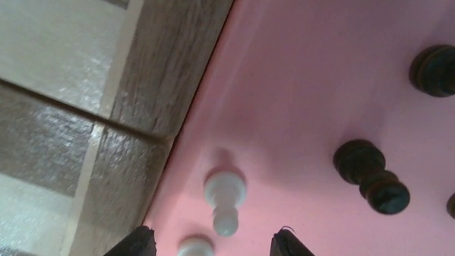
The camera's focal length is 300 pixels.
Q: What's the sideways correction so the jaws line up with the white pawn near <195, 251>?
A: Left: 0.8 cm.
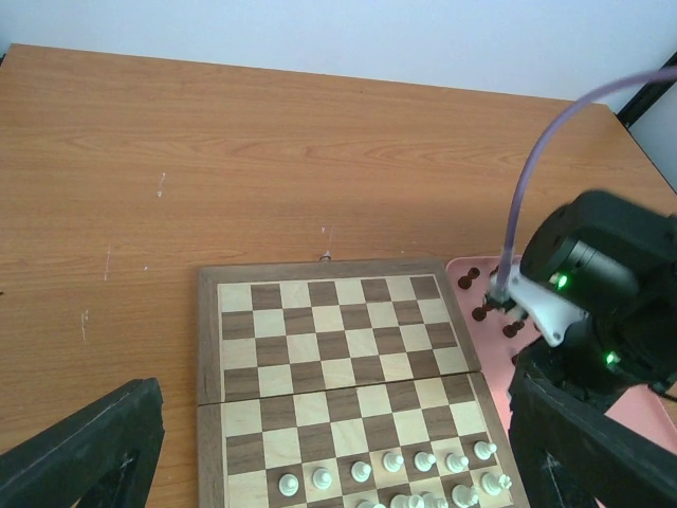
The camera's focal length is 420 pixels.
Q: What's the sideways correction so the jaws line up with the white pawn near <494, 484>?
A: Right: 14.3 cm.
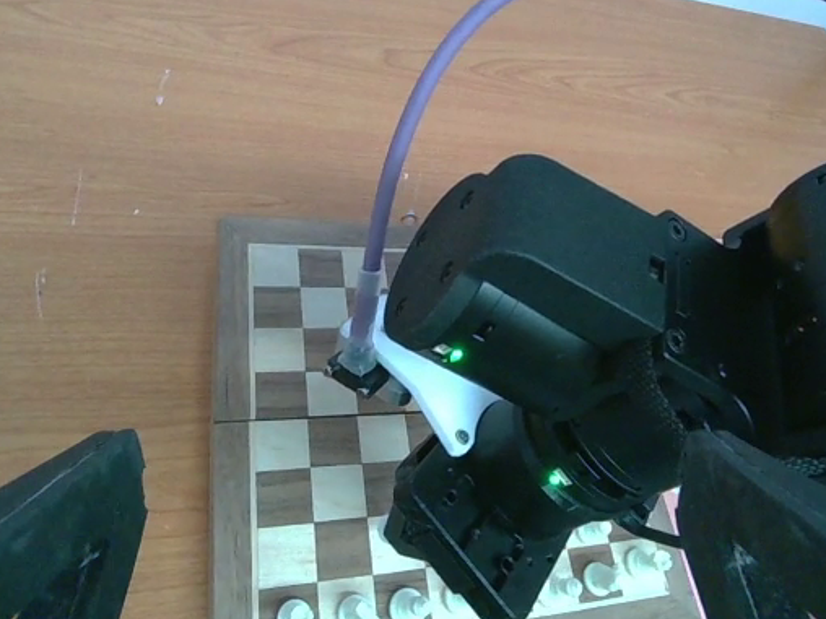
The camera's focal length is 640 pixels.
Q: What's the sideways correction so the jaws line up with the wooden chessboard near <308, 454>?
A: Left: 6.1 cm.
